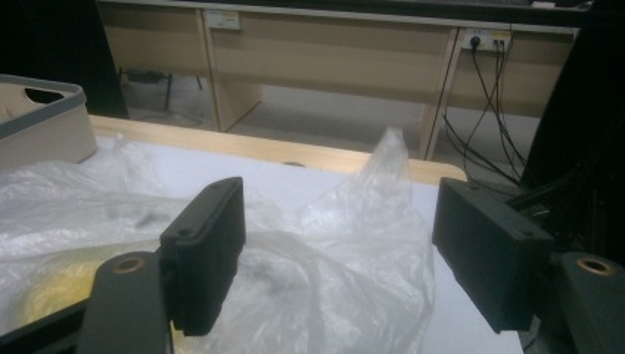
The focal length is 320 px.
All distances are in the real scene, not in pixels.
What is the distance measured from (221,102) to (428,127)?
1.18 m

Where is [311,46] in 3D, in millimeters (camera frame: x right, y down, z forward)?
(-2, -635, 1554)

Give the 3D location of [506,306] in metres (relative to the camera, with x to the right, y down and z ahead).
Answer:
(0.043, 0.028, 0.070)

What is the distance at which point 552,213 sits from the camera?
1196mm

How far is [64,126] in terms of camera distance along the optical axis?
1.322ft

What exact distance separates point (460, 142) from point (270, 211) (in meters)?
1.82

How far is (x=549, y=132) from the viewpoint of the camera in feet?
3.64

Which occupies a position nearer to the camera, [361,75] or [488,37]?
[488,37]

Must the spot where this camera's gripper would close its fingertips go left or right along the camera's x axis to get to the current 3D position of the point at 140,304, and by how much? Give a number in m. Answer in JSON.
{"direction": "left", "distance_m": 0.038}

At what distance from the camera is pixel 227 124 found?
2006 mm

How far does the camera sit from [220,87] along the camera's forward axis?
1843 millimetres

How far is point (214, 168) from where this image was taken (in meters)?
0.43

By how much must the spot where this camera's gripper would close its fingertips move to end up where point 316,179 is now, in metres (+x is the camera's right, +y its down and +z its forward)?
(-0.004, -0.004, 0.307)

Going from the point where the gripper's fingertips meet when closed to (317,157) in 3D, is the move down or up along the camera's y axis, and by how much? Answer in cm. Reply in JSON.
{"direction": "up", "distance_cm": 3.8}

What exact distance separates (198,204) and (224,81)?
190.2 cm

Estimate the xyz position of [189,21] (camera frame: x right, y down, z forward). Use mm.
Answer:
(-626, -795, 1625)

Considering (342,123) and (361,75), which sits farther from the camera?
(342,123)

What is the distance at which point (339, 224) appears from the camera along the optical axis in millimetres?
330

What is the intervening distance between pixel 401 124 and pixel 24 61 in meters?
1.92

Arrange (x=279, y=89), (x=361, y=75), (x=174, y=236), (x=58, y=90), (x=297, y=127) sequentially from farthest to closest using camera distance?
(x=279, y=89), (x=297, y=127), (x=361, y=75), (x=58, y=90), (x=174, y=236)

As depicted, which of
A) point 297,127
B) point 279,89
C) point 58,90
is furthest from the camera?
point 279,89

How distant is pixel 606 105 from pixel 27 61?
1.88 m

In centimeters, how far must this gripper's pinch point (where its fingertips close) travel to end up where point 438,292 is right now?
21.9

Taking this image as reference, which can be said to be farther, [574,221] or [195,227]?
[574,221]

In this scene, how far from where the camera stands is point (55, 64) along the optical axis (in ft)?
3.64

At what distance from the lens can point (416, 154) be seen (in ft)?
6.10

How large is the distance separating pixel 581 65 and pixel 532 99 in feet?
1.53
